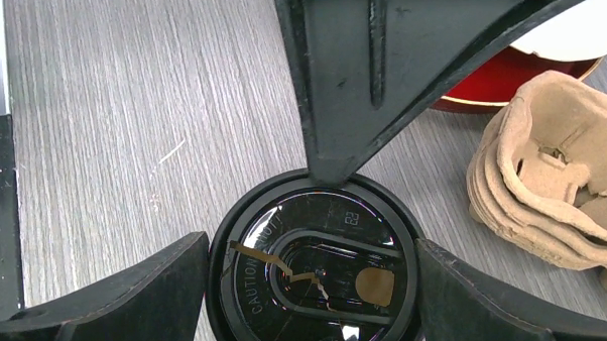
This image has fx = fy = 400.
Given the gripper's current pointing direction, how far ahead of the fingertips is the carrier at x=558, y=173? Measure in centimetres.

10.9 cm

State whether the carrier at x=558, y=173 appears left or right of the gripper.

right

